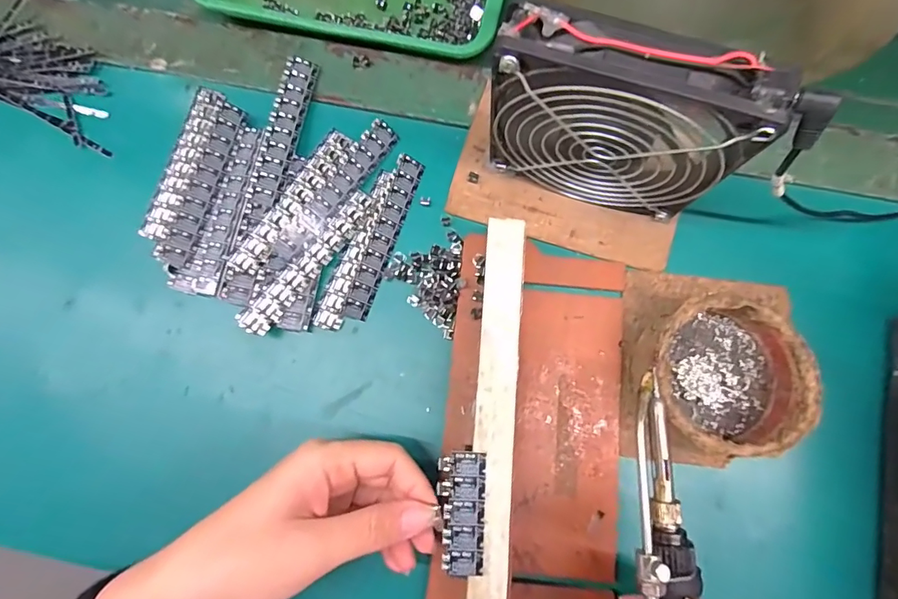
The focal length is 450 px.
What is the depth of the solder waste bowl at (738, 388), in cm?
24.8
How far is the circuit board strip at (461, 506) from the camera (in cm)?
21.9
